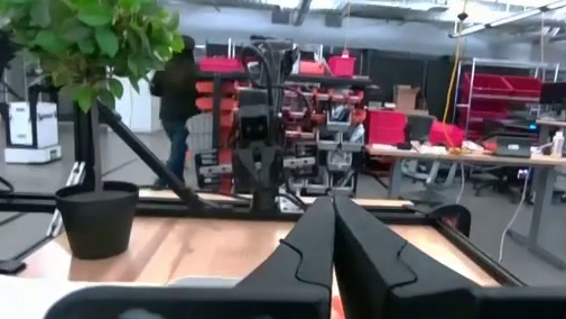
Query: Okay, point (529, 45) versus point (482, 206): which one's closer to the camera? Tell me briefly.
Result: Looks like point (482, 206).
Query: I want to know how far point (342, 92) is from the camera. Tell me briefly.
Result: 2.62 metres.
Query: Depth reading at point (31, 55)? Tell me briefly.
Result: I'd say 0.50 metres.
Query: As seen in the photo, which lies farther from the camera: point (224, 32) or point (349, 297)? Tell me briefly.
Result: Point (224, 32).
Query: What's the 3D distance point (482, 206) to point (349, 297)? Tell me briefly.
Result: Just about 4.52 metres.
Query: Based on this photo, what's the distance between point (70, 11) and point (342, 92)? Tell me briefly.
Result: Just about 2.30 metres.
